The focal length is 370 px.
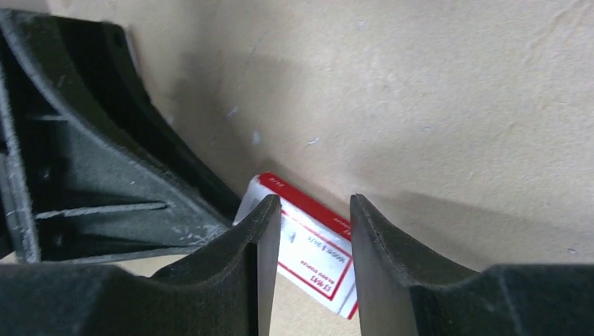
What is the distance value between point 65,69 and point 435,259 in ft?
0.483

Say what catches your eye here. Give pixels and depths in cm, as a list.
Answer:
- table (460,57): 14.2 cm
- staples (317,251): 17.1 cm

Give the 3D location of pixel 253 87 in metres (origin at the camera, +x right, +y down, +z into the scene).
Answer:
(-0.023, -0.044, 0.200)

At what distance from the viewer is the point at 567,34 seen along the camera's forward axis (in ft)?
0.399

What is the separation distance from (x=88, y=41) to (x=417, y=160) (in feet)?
0.523

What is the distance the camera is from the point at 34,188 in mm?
148

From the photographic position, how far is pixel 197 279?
2.64 inches

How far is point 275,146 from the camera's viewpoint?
0.647 feet

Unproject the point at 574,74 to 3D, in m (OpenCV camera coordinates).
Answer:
(0.098, -0.033, 0.122)

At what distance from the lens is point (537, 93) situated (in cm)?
12.9

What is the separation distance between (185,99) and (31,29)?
0.100m

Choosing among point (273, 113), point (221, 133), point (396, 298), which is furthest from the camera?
point (221, 133)

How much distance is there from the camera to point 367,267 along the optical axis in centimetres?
10.0

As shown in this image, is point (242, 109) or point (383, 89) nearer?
point (383, 89)

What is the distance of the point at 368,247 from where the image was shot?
99 mm

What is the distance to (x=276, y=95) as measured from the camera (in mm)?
192

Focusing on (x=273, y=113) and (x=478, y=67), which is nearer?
(x=478, y=67)

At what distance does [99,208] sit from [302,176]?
0.092 metres
